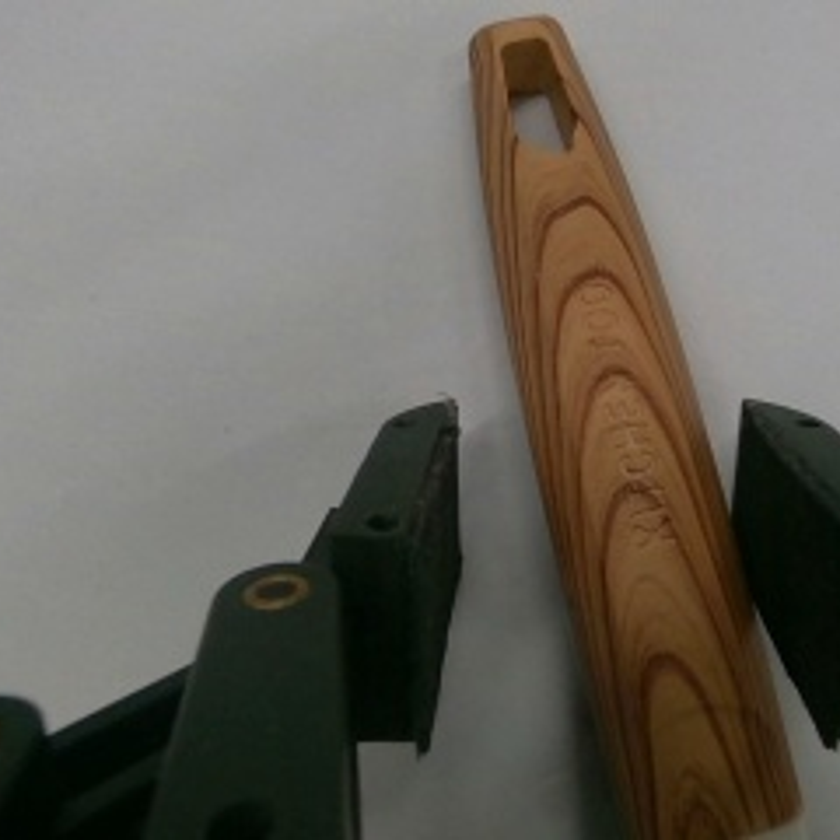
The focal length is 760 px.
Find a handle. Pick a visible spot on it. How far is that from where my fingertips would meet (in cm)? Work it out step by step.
Where the fingertips would meet: pixel (587, 463), depth ≈ 11.2 cm
Handle: pixel (617, 404), depth ≈ 9.8 cm
Ahead = object depth - fingertip depth = 9.8 - 11.2 = -1.4 cm
Right of the fingertips ≈ 0.3 cm
Down from the fingertips ≈ -0.8 cm
Straight-line distance = √(ahead² + right² + down²) = √((-1.4)² + 0.3² + (-0.8)²) = 1.6 cm
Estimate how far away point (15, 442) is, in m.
0.114
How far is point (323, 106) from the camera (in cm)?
12.8
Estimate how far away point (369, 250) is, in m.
0.121
